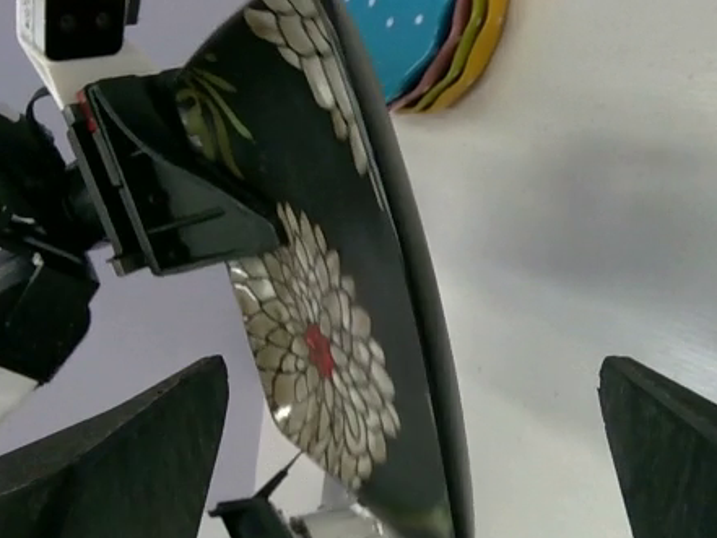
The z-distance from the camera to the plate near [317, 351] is 0.284m.
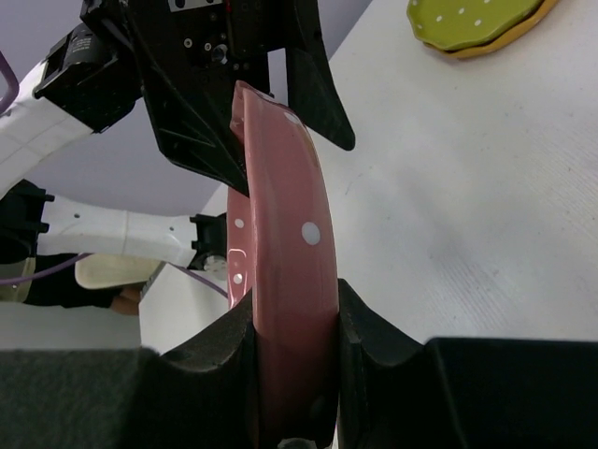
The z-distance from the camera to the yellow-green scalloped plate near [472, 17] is 0.444m.
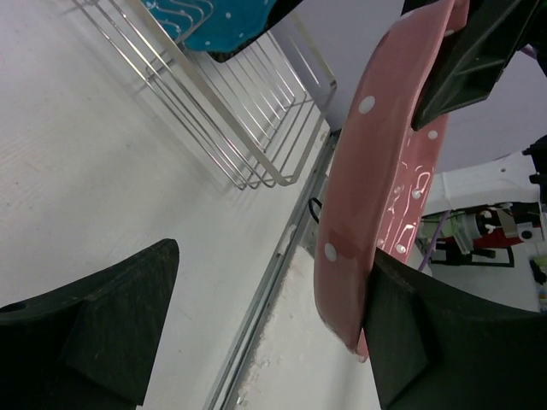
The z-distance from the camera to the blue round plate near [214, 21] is 0.443m.
